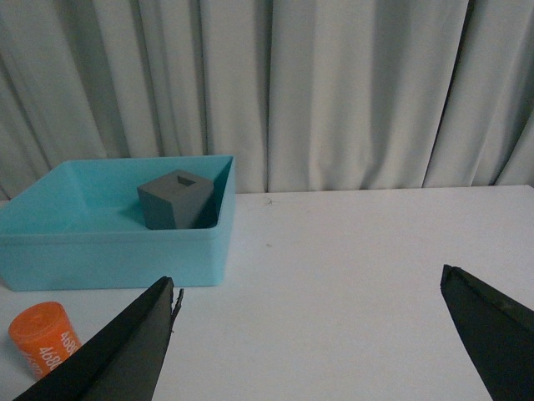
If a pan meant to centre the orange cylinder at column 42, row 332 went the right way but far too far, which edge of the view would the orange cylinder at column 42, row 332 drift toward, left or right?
right
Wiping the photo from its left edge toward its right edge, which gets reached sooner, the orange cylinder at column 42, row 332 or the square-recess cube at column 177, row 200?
the orange cylinder
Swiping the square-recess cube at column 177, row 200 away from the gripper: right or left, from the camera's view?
left
